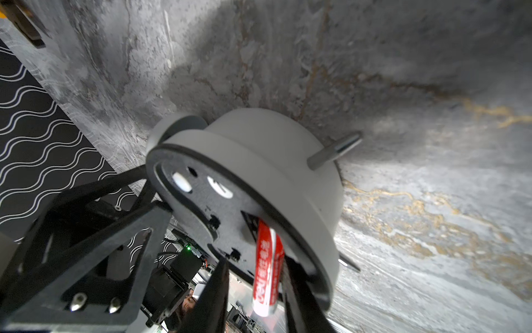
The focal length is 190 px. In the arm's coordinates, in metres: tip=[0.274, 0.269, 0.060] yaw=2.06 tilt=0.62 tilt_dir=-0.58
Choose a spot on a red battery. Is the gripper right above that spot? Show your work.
Red battery: pixel (267, 267)
Going straight down, the gripper lands at: (259, 269)
Error right in the picture ≈ 0.007 m
Error up in the picture ≈ 0.017 m
Picture right, in the arm's axes = (cos(yaw), sin(yaw)) = (cos(2.06), sin(2.06)) = (-0.470, 0.883)
Picture up, in the arm's axes = (-sin(yaw), cos(yaw)) = (-0.883, -0.470)
Move = error right × picture right + error up × picture up = 0.007 × (-0.470, 0.883) + 0.017 × (-0.883, -0.470) = (-0.018, -0.002) m
New position = tip + move = (0.274, 0.269) + (-0.018, -0.002) = (0.256, 0.267) m
Length of the move = √((-0.018)² + (-0.002)²) = 0.018 m
Lined up (within 0.02 m)? 0.018 < 0.02, so yes
